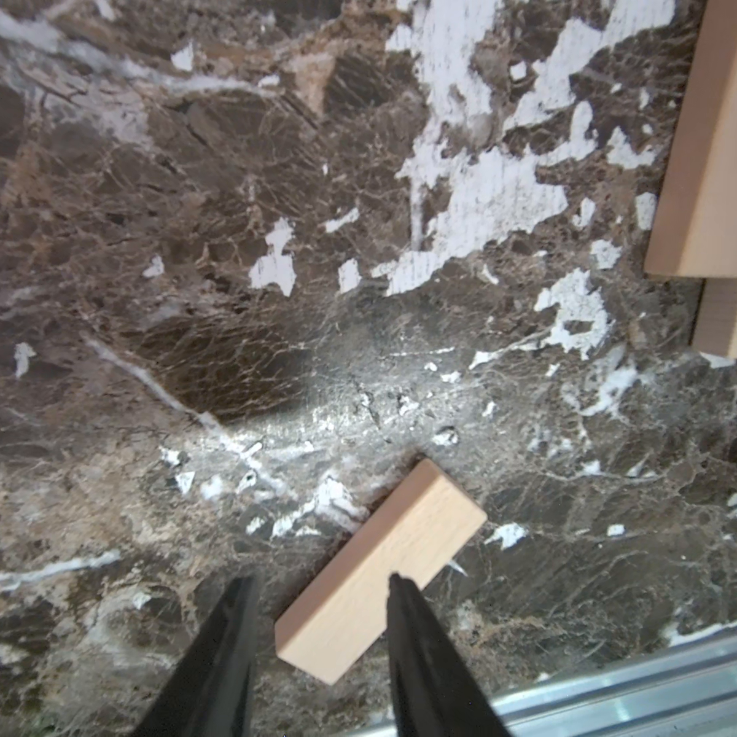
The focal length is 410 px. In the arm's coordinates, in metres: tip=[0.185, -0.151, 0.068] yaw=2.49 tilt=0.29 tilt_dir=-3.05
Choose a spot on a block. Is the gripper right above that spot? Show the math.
Block: at (428, 518)
Spot straight below the gripper: (290, 471)
Error right in the image: about 0.048 m
Error up in the image: about -0.015 m
Image right, in the arm's axes = (cos(yaw), sin(yaw)) = (cos(2.49), sin(2.49)) = (-0.795, 0.606)
Image up, in the arm's axes = (-sin(yaw), cos(yaw)) = (-0.606, -0.795)
Move = error right * image right + error up * image up = 0.048 * (-0.795, 0.606) + (-0.015) * (-0.606, -0.795) = (-0.029, 0.041) m
New position = tip + move = (0.185, -0.151) + (-0.029, 0.041) = (0.156, -0.110) m
Length of the move = sqrt((-0.029)^2 + 0.041^2) = 0.050 m
Lined up (within 0.02 m)? 0.050 >= 0.02, so no
